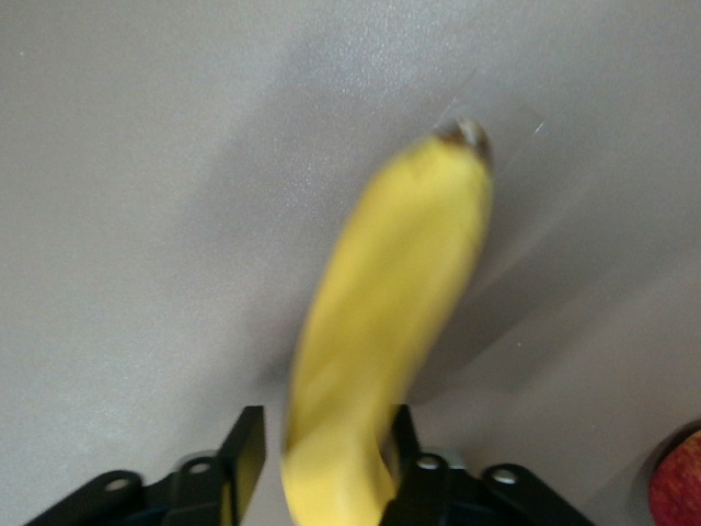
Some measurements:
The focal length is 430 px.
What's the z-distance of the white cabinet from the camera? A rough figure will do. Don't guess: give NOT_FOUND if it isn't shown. NOT_FOUND
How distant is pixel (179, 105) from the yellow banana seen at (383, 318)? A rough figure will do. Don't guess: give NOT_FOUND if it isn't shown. 10 cm
